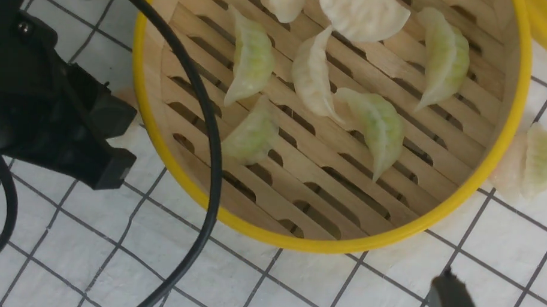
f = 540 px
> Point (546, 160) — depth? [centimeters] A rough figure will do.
I'd estimate 33 centimetres.
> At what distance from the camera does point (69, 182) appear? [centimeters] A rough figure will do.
Point (69, 182) sits about 38 centimetres away.
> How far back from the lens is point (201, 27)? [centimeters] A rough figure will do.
It's 36 centimetres away.
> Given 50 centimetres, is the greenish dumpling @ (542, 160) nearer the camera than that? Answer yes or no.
Yes.
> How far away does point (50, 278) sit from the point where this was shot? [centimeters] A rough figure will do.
That's 37 centimetres.
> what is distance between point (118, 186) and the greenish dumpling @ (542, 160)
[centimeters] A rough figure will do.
25 centimetres
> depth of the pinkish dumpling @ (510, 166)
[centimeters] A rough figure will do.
It's roughly 33 centimetres from the lens.
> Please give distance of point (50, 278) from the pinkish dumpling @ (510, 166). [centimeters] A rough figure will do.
It's about 31 centimetres.
